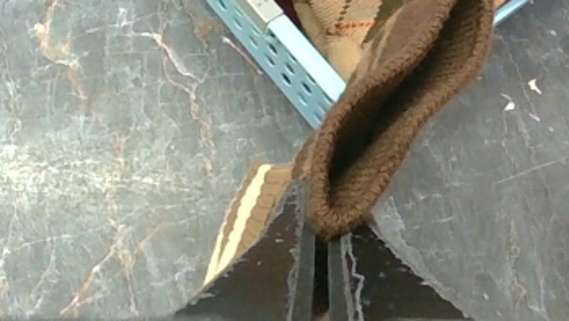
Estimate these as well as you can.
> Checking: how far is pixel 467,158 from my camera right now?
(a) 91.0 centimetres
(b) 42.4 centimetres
(b) 42.4 centimetres
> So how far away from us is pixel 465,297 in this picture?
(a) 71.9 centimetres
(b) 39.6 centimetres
(b) 39.6 centimetres
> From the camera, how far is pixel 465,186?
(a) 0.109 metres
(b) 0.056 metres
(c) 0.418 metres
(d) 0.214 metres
(c) 0.418 metres
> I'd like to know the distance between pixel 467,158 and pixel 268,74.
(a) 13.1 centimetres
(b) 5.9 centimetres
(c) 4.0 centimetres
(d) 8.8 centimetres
(a) 13.1 centimetres
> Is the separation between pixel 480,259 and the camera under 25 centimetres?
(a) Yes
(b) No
(b) No
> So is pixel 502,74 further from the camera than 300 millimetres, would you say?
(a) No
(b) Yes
(b) Yes
